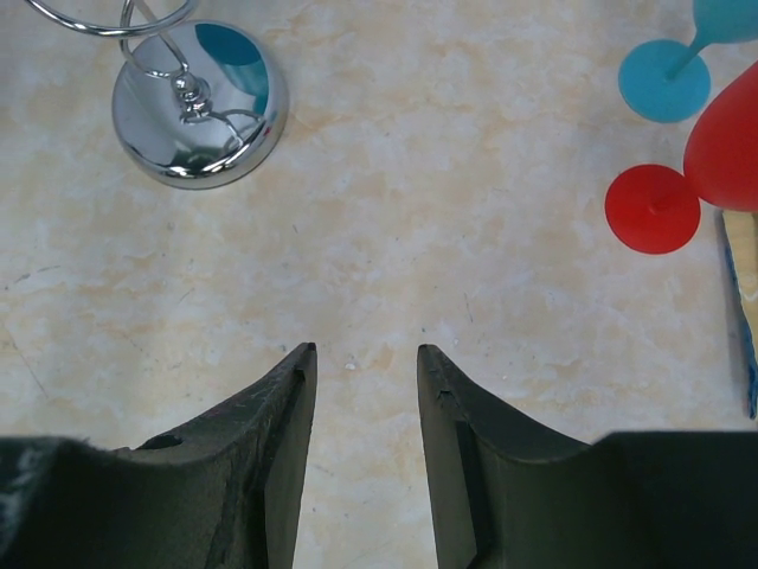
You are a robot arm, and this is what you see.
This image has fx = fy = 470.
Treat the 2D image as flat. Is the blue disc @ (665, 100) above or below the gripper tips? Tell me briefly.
The blue disc @ (665, 100) appears above the gripper tips in the 2D image.
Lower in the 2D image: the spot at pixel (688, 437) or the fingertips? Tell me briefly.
In the 2D image, the spot at pixel (688, 437) appears lower than the fingertips.
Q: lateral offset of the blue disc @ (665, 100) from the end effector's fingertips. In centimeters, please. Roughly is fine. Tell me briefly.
Probably 24 centimeters to the right.
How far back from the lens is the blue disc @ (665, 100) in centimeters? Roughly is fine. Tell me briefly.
Approximately 38 centimeters.
